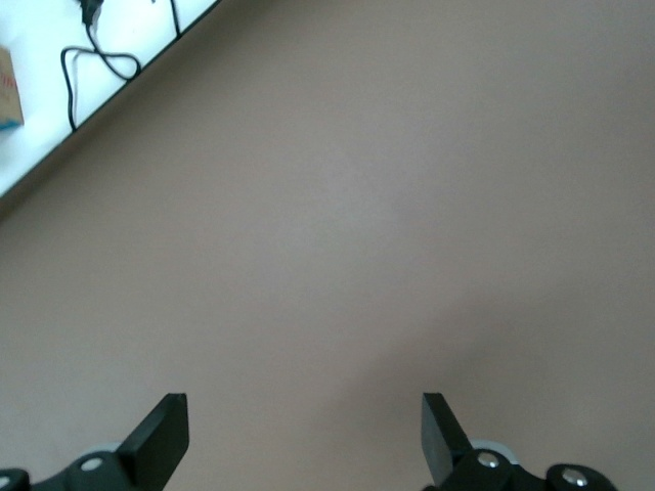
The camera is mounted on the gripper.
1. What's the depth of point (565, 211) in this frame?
0.505 m
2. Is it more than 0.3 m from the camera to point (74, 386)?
Yes
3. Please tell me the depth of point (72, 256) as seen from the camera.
0.612 m
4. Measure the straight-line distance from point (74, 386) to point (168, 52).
0.530 m
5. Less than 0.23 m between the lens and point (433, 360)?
No
